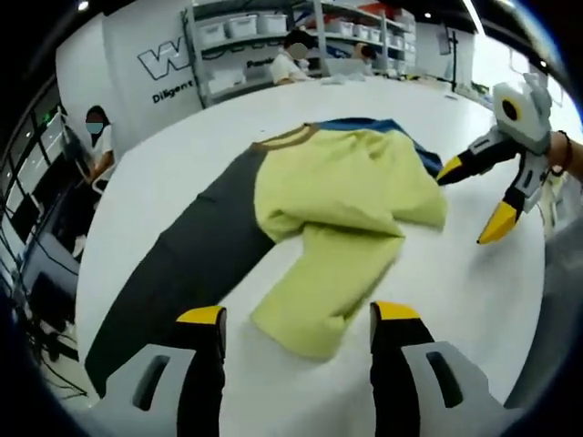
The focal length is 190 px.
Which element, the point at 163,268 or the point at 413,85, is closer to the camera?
the point at 163,268

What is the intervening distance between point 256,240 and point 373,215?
0.367 feet

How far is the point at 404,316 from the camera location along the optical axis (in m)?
0.078

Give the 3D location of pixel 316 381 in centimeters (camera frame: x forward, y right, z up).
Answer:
(10.0, 1.5, -11.6)

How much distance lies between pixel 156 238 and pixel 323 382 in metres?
0.253

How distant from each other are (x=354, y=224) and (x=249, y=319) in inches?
4.72

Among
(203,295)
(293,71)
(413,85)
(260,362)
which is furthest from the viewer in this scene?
(293,71)

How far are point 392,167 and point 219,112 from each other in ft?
2.192

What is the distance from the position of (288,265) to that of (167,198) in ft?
0.787

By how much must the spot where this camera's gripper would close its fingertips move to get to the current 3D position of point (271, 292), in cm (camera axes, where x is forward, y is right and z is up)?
(2.2, -1.7, -1.0)

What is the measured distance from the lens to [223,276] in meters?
0.164

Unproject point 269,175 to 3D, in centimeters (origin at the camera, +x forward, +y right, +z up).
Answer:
(25.8, -3.6, 5.8)

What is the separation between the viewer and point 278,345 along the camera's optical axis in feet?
0.402

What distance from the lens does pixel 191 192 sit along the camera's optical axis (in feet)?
0.877

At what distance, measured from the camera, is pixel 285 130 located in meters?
0.377

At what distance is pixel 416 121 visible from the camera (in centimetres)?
39.1

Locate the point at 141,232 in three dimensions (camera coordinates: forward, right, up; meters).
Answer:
(0.222, -0.231, -0.022)

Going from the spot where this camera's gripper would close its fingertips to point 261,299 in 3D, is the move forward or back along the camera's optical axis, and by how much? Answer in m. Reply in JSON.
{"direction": "forward", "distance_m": 0.021}

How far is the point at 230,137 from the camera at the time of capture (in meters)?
0.400

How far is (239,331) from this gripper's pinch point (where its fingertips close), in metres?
0.060

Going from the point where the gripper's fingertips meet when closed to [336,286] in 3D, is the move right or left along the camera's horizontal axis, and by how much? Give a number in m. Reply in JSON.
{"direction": "right", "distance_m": 0.033}

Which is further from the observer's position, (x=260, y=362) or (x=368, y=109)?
(x=368, y=109)

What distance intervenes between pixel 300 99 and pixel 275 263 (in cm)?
60.0

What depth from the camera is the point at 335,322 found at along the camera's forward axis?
0.112m

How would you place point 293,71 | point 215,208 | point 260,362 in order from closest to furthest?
point 260,362 < point 215,208 < point 293,71

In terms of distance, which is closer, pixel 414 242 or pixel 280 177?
pixel 414 242

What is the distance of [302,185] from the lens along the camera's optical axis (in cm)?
23.1
